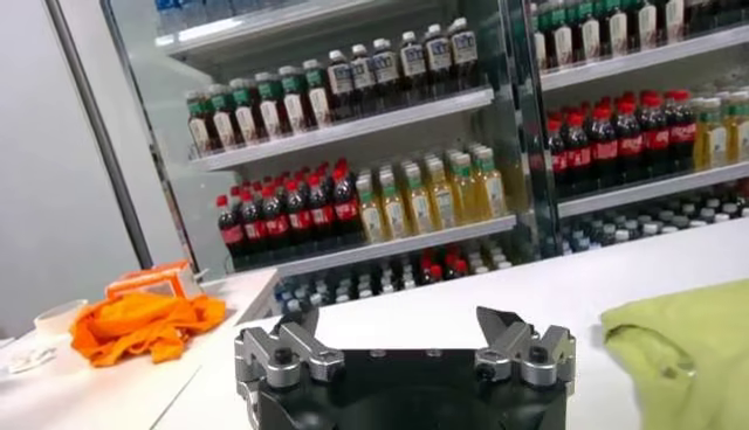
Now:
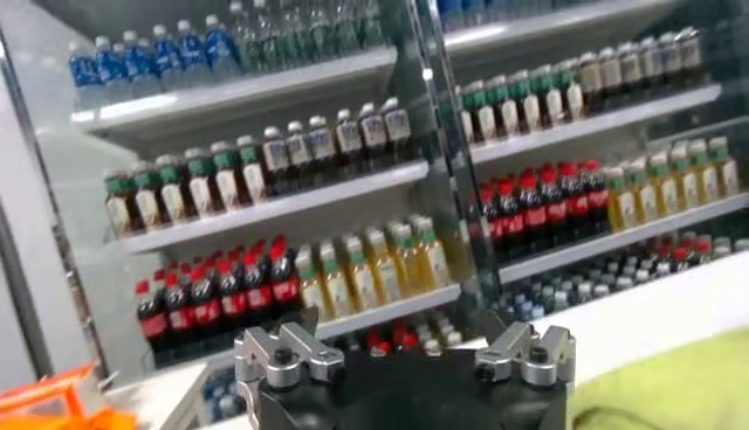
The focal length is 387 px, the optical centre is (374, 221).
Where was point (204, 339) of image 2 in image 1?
[273, 250]
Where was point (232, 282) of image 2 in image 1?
[298, 200]
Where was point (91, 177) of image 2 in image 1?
[176, 98]
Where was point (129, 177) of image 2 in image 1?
[207, 99]
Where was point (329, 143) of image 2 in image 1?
[392, 67]
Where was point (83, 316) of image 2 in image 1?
[177, 220]
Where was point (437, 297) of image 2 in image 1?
[491, 226]
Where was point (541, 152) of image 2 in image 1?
[623, 78]
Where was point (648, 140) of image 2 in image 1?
out of view
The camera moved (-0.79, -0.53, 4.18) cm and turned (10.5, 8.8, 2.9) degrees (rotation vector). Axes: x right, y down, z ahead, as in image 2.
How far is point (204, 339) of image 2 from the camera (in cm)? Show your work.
Match in image 1: (273, 250)
Lens distortion: small
Without the rotation = (273, 250) rotated by (-10.5, -8.8, -2.9) degrees = (205, 334)
Shift in y = 334 - 339 = -5 px, too small to triangulate
Depth ~ 102.9 cm
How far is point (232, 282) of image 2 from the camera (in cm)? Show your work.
Match in image 1: (298, 200)
Lens distortion: small
Without the rotation = (298, 200) rotated by (-10.5, -8.8, -2.9) degrees = (234, 278)
Shift in y = 278 - 282 = -4 px, too small to triangulate
Depth ~ 102.7 cm
